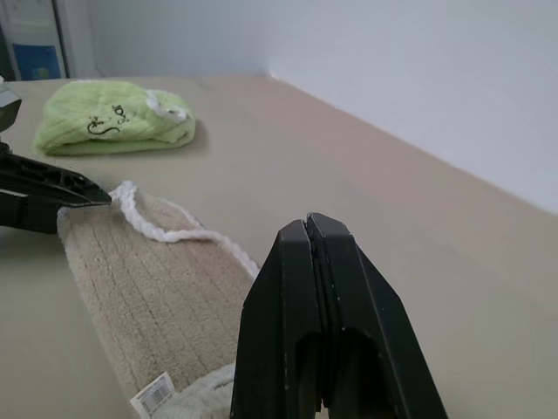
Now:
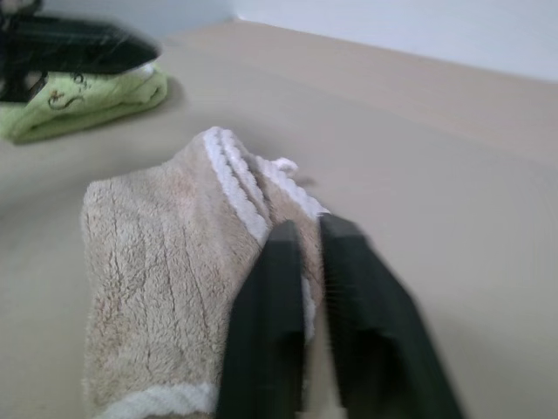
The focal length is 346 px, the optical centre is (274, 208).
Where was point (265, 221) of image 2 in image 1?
hidden
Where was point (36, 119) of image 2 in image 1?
[72, 138]
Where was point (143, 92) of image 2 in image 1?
[173, 133]
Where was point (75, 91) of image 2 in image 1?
[114, 121]
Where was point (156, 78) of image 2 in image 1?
[187, 123]
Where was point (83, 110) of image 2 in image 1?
[115, 138]
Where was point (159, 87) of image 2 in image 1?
[187, 132]
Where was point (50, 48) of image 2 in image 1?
moved
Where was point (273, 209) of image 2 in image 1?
hidden
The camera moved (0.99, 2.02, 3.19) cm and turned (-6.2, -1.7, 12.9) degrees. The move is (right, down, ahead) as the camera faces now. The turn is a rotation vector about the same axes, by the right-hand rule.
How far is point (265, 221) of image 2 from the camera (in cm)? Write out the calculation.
In image 1: hidden, so can't triangulate
Depth by eye ≈ 13.6 cm
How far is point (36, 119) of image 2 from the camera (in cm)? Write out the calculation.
In image 1: (72, 138)
Lens distortion: small
Without the rotation = (72, 138) rotated by (6.2, 1.7, -12.9) degrees = (67, 146)
Parallax in x = 67 - 36 = 31 px
Pixels from centre = 67 - 274 = -207 px
Depth = (focal length · move right - pixels from centre · move ahead) / parallax = (346 · 0.99 - (-207) · 3.19) / 31 = (342.54 - (-660.33)) / 31 = 1002.87 / 31 = 32.4 cm
